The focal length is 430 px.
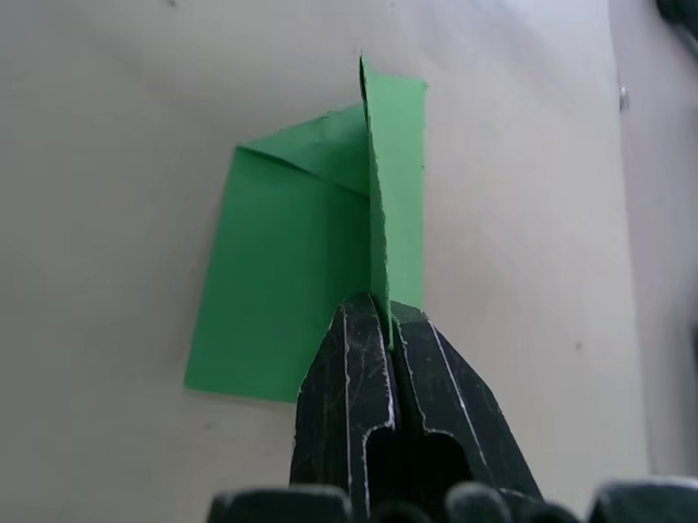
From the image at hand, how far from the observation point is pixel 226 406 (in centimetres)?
10.6

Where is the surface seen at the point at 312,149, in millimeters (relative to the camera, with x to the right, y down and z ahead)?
(-12, -35, 140)

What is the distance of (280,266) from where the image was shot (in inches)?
4.84

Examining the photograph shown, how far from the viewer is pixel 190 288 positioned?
0.358 ft

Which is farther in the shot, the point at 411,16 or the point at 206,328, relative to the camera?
the point at 411,16

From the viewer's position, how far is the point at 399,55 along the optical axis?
189 millimetres

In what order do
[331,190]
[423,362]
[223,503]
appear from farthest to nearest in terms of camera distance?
[331,190]
[423,362]
[223,503]

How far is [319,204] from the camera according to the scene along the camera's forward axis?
13.5 centimetres

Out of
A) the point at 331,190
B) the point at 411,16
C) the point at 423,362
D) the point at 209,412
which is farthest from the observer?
the point at 411,16

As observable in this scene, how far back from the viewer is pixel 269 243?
0.12 m

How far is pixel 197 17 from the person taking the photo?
0.13 meters

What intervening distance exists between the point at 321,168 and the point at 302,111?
2.2cm

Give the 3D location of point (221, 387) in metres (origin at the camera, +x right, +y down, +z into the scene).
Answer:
(-0.032, 0.033, 0.107)

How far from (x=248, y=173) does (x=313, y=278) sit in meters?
0.04

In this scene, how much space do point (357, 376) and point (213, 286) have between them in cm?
6.1

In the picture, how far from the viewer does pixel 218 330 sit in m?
0.11

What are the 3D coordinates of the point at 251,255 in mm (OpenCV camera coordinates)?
(-27, 0, 119)

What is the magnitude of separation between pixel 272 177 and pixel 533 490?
104 mm

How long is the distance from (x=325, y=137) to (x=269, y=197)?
0.109ft

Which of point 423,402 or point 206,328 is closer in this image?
point 423,402

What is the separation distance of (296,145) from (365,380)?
0.09m

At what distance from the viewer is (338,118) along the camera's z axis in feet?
0.50

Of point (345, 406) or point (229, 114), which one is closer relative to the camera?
point (345, 406)
